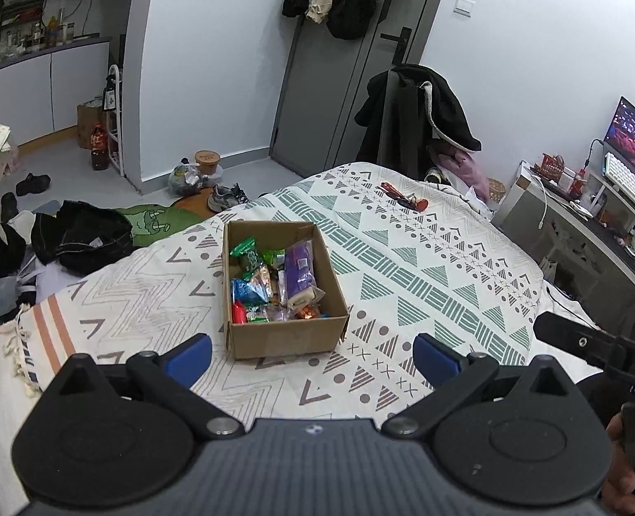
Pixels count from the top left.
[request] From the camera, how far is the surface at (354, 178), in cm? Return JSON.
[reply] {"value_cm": 89.4}
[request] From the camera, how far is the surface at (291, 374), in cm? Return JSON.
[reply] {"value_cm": 39.7}
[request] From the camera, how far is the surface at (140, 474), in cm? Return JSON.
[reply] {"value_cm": 3.8}
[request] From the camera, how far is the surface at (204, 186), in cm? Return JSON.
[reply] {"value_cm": 145.1}
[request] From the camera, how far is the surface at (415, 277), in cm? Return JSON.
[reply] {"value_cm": 61.5}
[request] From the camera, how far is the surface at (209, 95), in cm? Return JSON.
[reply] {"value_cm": 133.2}
